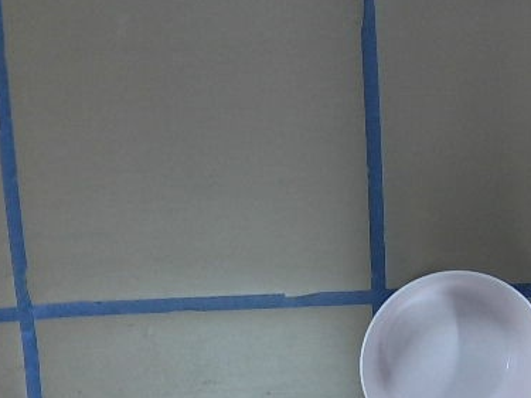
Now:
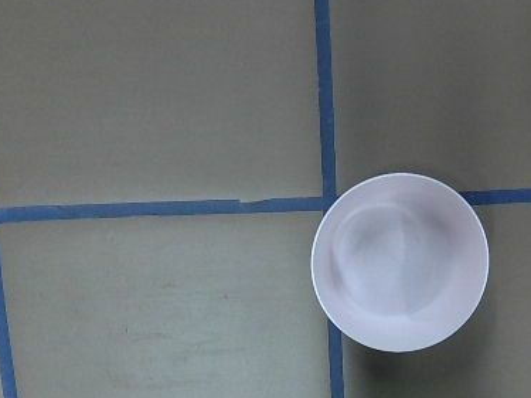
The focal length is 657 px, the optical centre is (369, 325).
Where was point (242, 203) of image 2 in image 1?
[287, 297]
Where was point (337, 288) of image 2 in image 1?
[386, 387]
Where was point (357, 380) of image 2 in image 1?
out of view
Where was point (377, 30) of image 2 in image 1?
[429, 119]
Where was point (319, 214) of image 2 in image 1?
[367, 308]
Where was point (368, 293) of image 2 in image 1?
[419, 391]
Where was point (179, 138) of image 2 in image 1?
[223, 231]
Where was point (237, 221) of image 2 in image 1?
[281, 316]
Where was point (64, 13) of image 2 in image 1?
[108, 108]
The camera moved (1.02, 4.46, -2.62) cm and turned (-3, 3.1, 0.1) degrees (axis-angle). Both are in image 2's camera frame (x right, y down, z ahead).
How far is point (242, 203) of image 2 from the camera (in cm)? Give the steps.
Same point in image 1: (287, 297)
Lens distortion: small
Without the rotation = (287, 297) rotated by (3, -3.1, -0.1) degrees = (250, 262)
Parallax in y = 262 − 203 = 59 px
Pixels from centre = 262 − 325 = -63 px
Depth = (focal length × move down − pixels from centre × move ahead) / parallax = (657 × 4.46 − (-63) × (-2.62)) / 59 = (2930.22 − 165.06) / 59 = 2765.16 / 59 = 46.9 cm
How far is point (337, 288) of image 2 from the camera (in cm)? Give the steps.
Same point in image 1: (386, 387)
Lens distortion: small
Without the rotation = (386, 387) rotated by (3, -3.1, -0.1) degrees = (351, 352)
Parallax in y = 352 − 288 = 64 px
Pixels from centre = 352 − 325 = 27 px
Depth = (focal length × move down − pixels from centre × move ahead) / parallax = (657 × 4.46 − 27 × (-2.62)) / 64 = (2930.22 − (-70.74)) / 64 = 3000.96 / 64 = 46.9 cm
